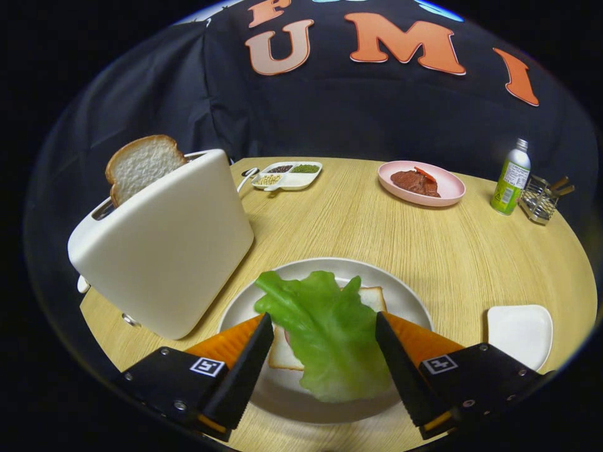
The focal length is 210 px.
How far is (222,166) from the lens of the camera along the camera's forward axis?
0.672ft

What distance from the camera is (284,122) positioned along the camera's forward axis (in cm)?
72.7

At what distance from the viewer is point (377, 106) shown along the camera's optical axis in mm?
517

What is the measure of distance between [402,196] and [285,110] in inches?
24.42

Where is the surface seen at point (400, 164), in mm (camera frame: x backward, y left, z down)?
(-466, -249, -185)

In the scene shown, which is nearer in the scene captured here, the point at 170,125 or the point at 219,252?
the point at 219,252

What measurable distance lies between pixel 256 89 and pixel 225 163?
0.74 metres

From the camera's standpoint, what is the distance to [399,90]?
439mm

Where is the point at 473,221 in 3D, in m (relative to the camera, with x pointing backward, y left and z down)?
(-0.284, -0.316, -0.013)

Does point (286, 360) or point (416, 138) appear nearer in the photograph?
point (286, 360)

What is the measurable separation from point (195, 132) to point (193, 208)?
2.743ft

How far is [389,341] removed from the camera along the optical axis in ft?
0.30

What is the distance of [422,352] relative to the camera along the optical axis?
69 millimetres

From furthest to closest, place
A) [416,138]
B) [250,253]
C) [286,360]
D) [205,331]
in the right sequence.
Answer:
[416,138], [250,253], [205,331], [286,360]

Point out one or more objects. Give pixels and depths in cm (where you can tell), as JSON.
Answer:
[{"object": "white toaster", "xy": [168, 244], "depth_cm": 15.4}, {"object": "green bottle", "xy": [511, 179]}, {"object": "wire holder", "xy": [540, 198]}, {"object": "pale round plate", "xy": [401, 289], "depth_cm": 17.5}, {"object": "small white square tray", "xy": [520, 333]}, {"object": "round wooden table", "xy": [356, 220], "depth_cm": 33.3}]

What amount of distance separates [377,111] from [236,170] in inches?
19.90

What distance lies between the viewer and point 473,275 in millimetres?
192

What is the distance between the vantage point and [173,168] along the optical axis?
0.17 m
